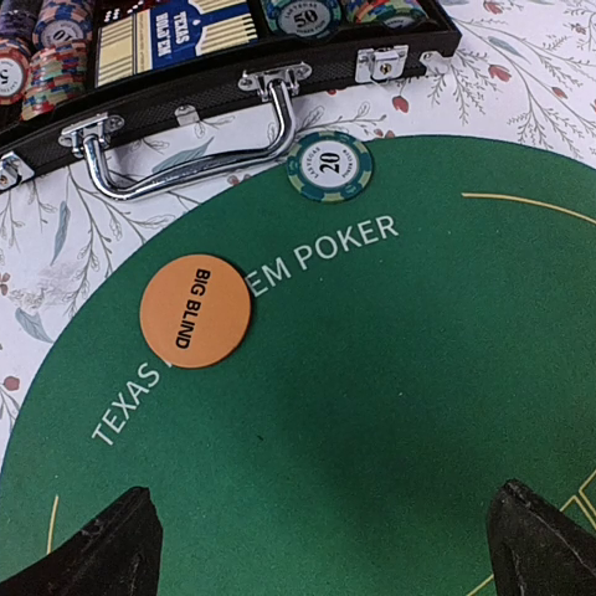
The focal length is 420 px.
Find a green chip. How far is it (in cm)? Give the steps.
Pixel: (329, 164)
Opposite edges: (286, 166), (373, 166)
Span in the image = 373 - 286 = 87 px
Physical span: about 4.0 cm
Distance = focal length * physical span / span in the image = 420 * 4.0 / 87 = 19.3 cm
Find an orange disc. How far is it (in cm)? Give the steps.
Pixel: (196, 298)
Opposite edges: (195, 255), (195, 368)
Span in the image = 368 - 255 = 113 px
Physical span: about 4.8 cm
Distance = focal length * physical span / span in the image = 420 * 4.8 / 113 = 17.8 cm
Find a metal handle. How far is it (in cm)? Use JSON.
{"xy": [88, 137], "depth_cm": 17.3}
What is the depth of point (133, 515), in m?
0.081
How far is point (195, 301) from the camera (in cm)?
17.3
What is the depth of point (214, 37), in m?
0.186
